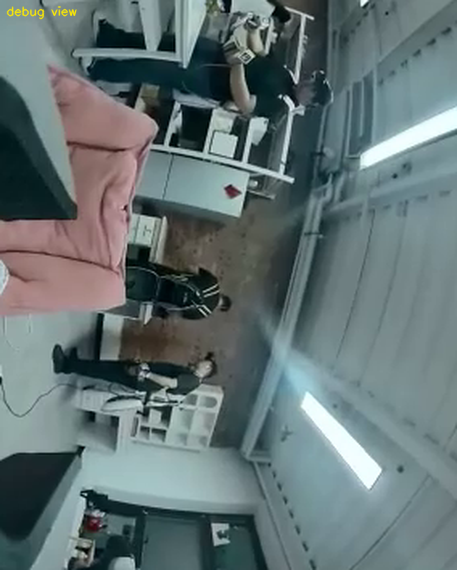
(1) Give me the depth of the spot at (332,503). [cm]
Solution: About 171 cm.
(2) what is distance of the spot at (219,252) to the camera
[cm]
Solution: About 330 cm.
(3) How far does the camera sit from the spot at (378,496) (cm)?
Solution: About 134 cm.
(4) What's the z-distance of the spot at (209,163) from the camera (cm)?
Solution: About 262 cm.
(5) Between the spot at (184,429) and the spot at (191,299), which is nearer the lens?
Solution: The spot at (191,299).
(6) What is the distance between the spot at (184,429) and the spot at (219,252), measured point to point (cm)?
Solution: About 252 cm.
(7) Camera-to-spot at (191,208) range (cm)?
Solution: About 272 cm.
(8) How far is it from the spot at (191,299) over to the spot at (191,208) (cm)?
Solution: About 112 cm.
